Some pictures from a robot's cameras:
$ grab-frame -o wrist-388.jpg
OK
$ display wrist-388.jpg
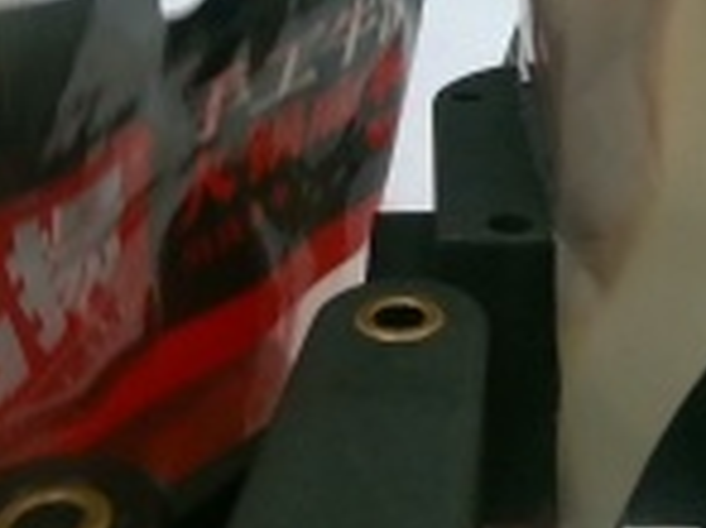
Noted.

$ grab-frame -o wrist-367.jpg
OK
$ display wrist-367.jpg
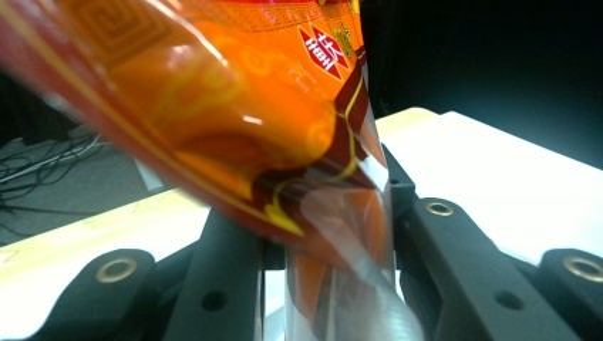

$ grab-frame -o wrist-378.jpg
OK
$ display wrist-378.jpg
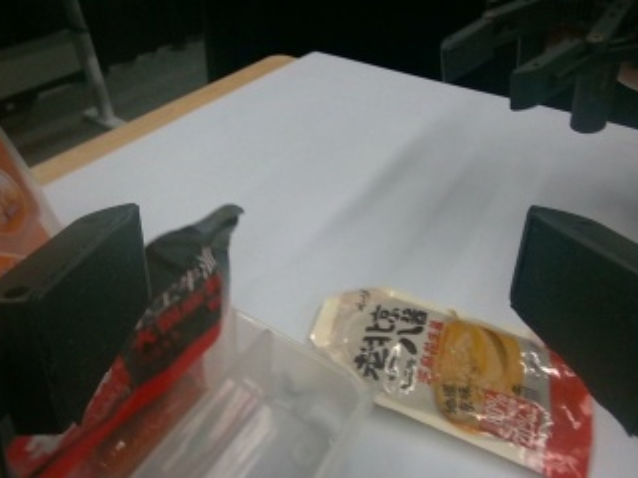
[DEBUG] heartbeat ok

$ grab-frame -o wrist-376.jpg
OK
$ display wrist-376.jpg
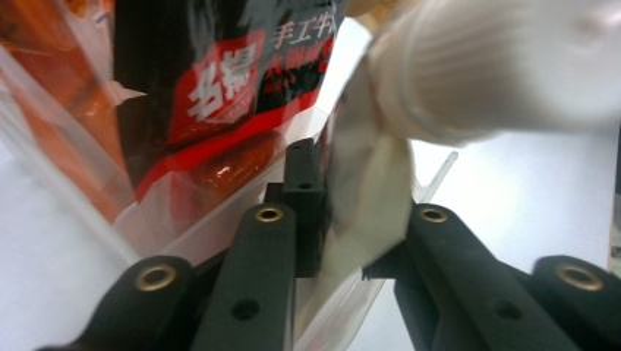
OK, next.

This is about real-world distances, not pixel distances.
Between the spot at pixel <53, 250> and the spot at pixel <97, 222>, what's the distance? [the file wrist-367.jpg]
That's roughly 4.8 centimeters.

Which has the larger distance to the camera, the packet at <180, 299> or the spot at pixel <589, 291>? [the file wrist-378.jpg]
The packet at <180, 299>.

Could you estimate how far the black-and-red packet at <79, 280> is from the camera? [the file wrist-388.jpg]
Roughly 11.4 centimeters from the viewpoint.

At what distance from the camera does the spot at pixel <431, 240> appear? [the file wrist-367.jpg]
Somewhere near 6.6 centimeters.

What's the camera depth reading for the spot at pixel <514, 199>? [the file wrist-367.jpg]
Roughly 40.3 centimeters.

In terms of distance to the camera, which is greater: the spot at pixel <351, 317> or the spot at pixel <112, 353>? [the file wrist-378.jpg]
It would be the spot at pixel <351, 317>.

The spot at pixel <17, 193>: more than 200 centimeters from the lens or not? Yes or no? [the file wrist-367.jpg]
no

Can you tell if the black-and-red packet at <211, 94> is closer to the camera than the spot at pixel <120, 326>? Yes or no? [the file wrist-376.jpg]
no

